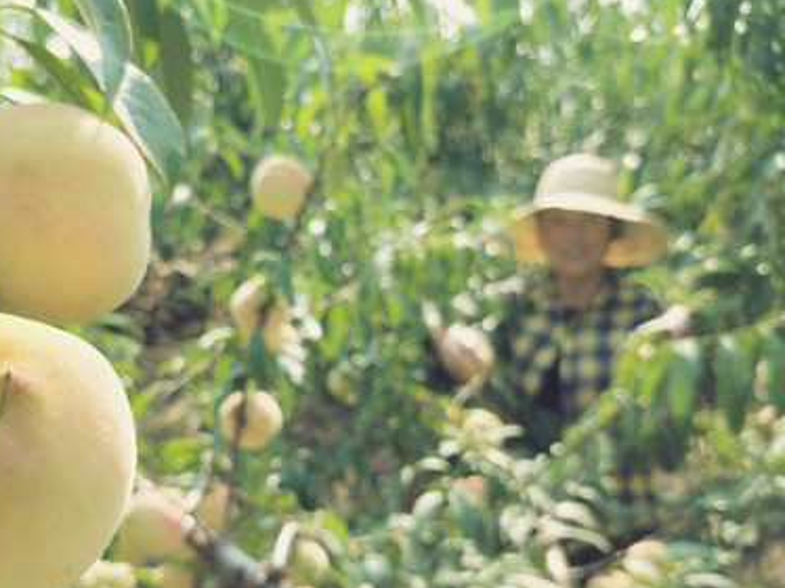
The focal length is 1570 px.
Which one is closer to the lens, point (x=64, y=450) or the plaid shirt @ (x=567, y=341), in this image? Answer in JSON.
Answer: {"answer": "point (x=64, y=450)"}
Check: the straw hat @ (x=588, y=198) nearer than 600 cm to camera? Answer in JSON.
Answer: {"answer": true}
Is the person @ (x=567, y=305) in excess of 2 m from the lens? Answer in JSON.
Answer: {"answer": true}
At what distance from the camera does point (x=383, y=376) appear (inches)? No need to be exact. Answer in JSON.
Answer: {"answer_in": 124}
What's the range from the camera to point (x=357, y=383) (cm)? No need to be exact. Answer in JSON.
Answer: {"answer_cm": 324}
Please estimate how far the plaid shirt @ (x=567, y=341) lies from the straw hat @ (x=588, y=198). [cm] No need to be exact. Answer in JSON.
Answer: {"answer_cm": 35}
